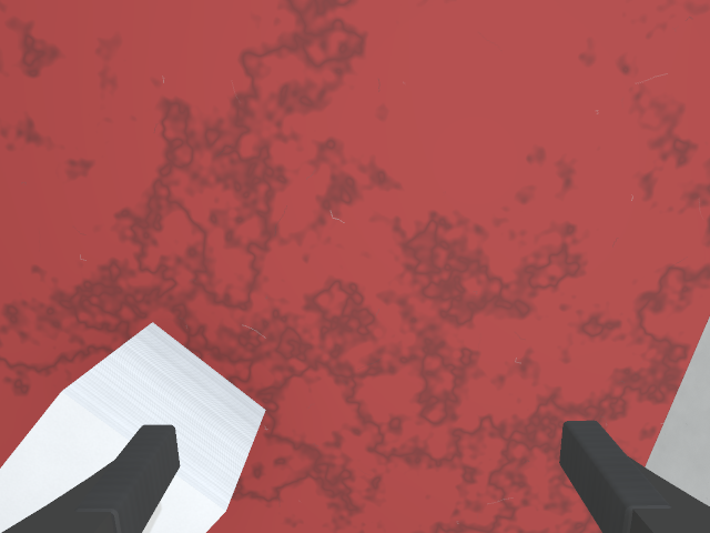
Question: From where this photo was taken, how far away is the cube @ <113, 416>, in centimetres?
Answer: Around 14.1 centimetres

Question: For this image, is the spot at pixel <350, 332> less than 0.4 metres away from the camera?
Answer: Yes

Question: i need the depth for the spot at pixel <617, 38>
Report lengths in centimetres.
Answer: Around 16.7 centimetres

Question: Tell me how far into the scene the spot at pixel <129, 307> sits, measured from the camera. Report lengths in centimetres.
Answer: Around 19.2 centimetres

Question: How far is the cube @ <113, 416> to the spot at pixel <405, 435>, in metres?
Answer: Around 0.116 metres

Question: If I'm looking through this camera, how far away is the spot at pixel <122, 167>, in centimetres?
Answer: Around 18.0 centimetres

